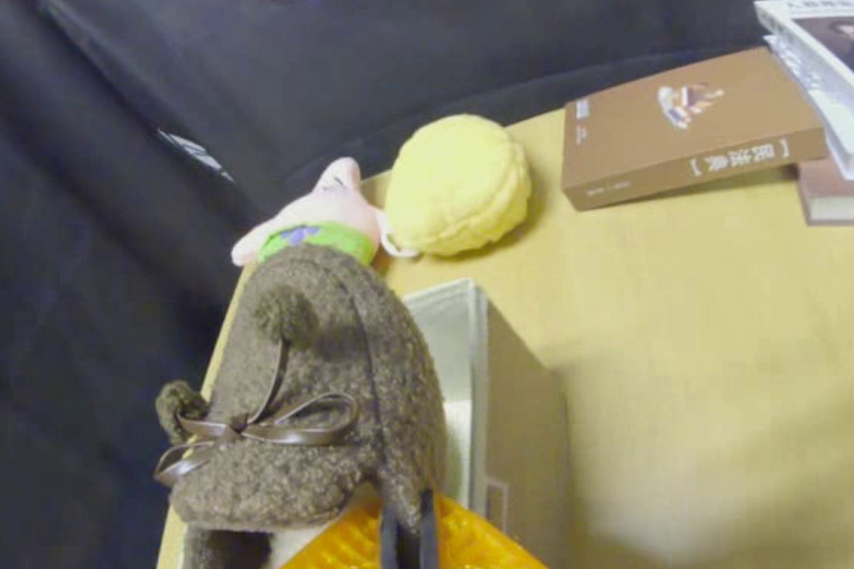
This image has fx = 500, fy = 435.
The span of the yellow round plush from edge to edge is 15.2 cm.
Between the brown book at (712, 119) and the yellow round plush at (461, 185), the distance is 27.0 cm.
